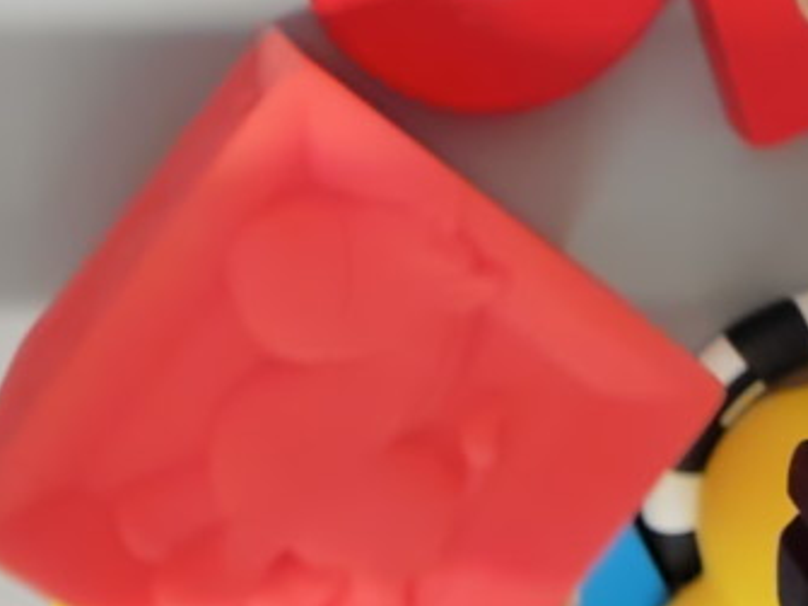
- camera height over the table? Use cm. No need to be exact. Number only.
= 16
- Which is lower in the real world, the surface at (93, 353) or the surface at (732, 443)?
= surface at (732, 443)
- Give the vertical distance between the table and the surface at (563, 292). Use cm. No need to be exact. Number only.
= 5
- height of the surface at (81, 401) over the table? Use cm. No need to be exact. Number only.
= 6
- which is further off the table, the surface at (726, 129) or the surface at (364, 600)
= surface at (364, 600)
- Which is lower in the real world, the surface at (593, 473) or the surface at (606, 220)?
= surface at (606, 220)
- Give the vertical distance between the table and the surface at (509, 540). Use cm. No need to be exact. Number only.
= 5
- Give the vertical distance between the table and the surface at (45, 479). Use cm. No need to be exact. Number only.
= 6
